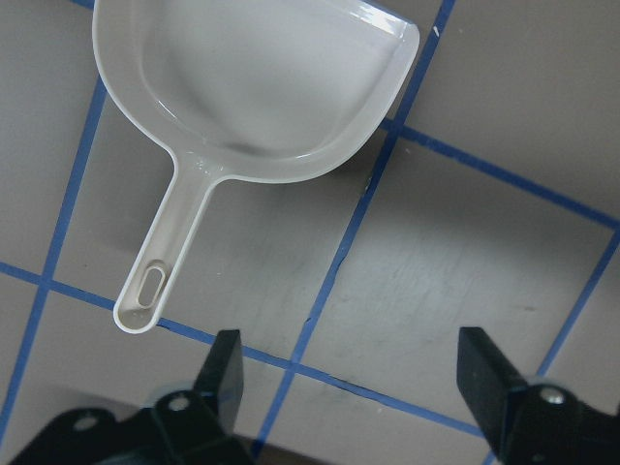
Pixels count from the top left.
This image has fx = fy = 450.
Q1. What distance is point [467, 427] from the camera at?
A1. 18.2 inches

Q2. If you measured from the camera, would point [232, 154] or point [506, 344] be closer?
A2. Point [232, 154]

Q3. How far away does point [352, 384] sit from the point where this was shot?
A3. 17.4 inches

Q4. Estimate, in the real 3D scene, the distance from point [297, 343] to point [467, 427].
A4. 7.8 inches

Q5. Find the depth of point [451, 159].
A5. 15.6 inches

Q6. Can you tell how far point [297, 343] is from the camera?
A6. 16.9 inches

